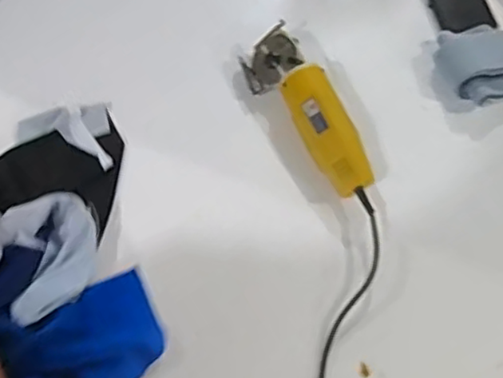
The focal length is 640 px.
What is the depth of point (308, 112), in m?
0.78
